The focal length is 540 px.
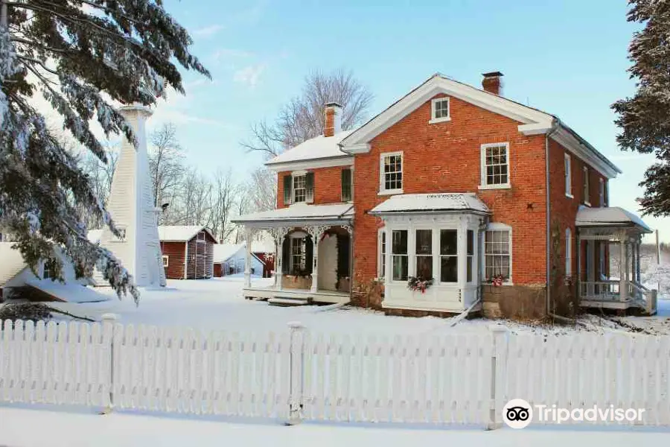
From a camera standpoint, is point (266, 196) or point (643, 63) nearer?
point (643, 63)

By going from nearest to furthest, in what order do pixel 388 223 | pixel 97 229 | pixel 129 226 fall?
pixel 388 223, pixel 129 226, pixel 97 229

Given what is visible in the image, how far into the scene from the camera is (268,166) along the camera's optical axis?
24.3m

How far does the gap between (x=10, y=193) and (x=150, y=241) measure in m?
20.2

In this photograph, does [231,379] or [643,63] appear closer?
[231,379]

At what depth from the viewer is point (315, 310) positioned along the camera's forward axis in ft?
61.7

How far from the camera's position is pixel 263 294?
74.4ft

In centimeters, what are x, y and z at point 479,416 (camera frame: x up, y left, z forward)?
(-222, -167, 626)

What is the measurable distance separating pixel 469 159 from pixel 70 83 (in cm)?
1200

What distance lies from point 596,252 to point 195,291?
19564 millimetres

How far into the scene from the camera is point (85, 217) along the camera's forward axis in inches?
2084

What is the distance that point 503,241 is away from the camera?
57.4 ft

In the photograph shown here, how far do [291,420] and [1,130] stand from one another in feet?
23.4

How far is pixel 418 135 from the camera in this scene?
18.9m

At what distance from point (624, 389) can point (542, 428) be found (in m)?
1.06

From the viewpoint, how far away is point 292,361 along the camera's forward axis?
6.38m

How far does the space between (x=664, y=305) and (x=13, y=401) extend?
82.7ft

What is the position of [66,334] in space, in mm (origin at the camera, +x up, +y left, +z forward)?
(-1467, 3561, 7195)

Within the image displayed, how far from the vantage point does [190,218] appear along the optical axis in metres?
65.2

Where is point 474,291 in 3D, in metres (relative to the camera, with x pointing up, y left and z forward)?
(-2.17, -4.45, 17.30)

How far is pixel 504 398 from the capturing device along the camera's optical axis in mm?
6227

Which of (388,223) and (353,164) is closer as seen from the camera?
(388,223)

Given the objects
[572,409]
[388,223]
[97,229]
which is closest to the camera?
[572,409]
